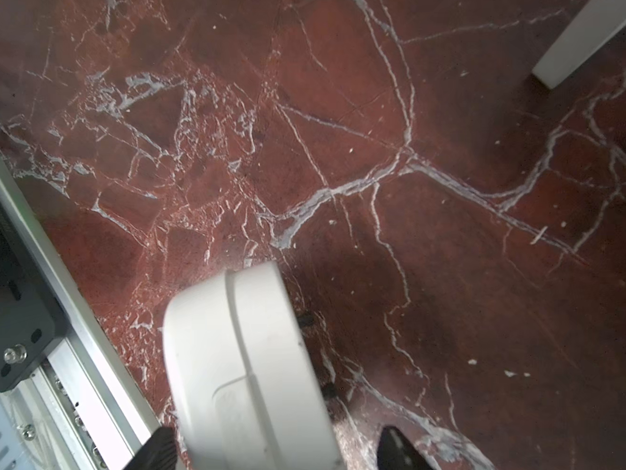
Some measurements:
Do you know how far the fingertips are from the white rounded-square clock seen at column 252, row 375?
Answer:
0.027 meters
